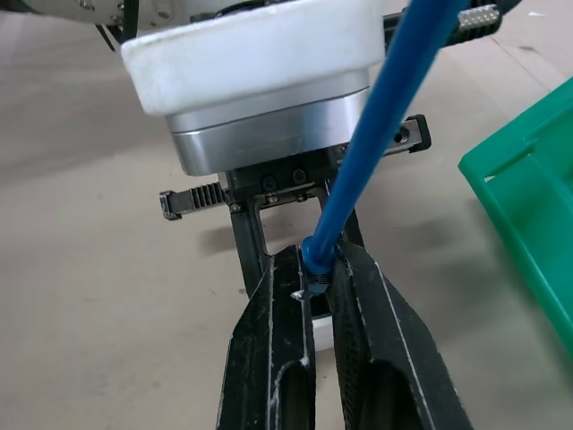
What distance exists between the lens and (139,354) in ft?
0.483

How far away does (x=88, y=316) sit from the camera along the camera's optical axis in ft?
0.514

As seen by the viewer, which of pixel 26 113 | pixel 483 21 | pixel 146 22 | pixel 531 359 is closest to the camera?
pixel 483 21

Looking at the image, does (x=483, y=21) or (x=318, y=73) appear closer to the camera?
(x=318, y=73)

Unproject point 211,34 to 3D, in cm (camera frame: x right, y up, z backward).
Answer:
(-1.5, 3.8, -7.4)

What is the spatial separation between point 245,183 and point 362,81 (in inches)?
2.04

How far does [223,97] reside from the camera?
0.080m

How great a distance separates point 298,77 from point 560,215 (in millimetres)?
116

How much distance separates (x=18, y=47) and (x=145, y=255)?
235 mm

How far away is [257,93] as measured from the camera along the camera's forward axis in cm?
8.1

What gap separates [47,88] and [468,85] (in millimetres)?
289

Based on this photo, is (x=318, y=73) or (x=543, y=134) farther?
(x=543, y=134)

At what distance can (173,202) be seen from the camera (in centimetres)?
14.4

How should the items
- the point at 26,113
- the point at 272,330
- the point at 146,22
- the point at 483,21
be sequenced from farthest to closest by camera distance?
the point at 26,113, the point at 146,22, the point at 483,21, the point at 272,330

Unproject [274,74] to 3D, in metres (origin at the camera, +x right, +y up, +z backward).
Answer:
(-0.002, 0.031, -0.078)

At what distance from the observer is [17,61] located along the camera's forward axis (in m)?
0.268

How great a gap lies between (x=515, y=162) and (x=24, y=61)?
33.2 centimetres

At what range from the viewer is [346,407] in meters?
0.070

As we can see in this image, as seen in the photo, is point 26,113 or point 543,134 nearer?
point 543,134

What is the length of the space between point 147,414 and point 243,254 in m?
0.074

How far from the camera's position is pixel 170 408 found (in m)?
0.136

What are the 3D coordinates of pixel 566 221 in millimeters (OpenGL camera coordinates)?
(104, -2, -128)

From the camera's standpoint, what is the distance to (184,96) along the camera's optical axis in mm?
78
